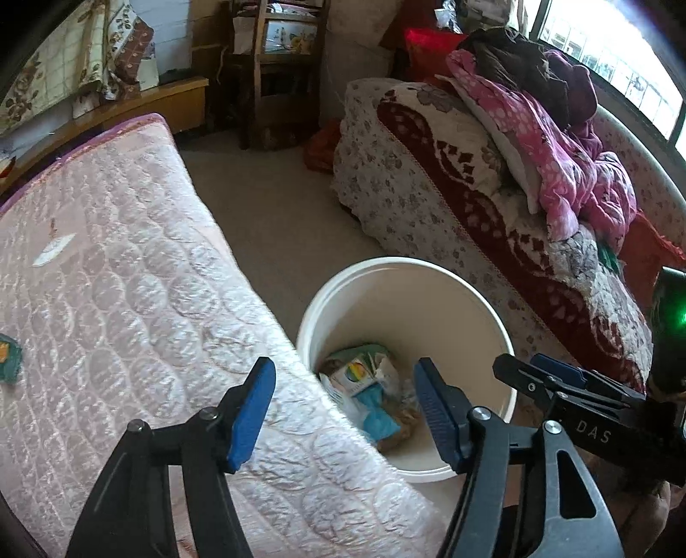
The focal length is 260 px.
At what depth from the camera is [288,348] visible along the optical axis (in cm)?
15.5

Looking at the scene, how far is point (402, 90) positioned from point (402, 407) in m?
0.685

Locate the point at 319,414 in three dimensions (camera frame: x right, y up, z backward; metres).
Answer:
(-0.013, -0.066, -0.133)

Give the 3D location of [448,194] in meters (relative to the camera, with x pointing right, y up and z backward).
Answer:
(0.227, 0.215, -0.503)

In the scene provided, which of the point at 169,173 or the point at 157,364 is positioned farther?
the point at 169,173

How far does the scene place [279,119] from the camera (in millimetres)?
1033

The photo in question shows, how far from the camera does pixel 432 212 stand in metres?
0.576

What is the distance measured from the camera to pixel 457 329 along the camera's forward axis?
356 millimetres

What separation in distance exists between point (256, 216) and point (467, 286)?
2.533 ft

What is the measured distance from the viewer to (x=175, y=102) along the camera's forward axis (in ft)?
2.543

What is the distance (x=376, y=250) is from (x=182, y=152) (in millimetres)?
1163

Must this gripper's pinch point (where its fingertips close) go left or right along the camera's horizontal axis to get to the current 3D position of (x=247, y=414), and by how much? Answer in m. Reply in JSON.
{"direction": "left", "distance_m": 0.033}

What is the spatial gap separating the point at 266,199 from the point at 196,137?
0.834 meters

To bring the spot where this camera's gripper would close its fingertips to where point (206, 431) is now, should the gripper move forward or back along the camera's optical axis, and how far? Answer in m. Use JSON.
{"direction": "back", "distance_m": 0.066}

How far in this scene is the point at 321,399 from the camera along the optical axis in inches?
5.52

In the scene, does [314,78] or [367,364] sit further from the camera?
[314,78]

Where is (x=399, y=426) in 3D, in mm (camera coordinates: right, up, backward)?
(90, -210, -377)

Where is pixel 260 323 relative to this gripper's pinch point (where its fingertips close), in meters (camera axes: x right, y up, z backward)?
(-0.051, 0.017, -0.028)

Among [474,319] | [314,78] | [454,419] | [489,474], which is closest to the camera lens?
[489,474]

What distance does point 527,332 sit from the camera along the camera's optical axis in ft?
1.555

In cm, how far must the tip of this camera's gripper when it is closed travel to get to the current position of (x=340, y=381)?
30.1

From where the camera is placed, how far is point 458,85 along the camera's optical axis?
0.431m

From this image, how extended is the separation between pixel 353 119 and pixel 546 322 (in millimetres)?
721

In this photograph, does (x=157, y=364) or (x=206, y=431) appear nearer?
(x=206, y=431)

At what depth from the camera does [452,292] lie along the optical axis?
33.8cm

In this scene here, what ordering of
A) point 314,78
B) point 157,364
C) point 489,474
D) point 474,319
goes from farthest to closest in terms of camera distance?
1. point 314,78
2. point 474,319
3. point 157,364
4. point 489,474

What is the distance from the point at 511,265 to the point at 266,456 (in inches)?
20.19
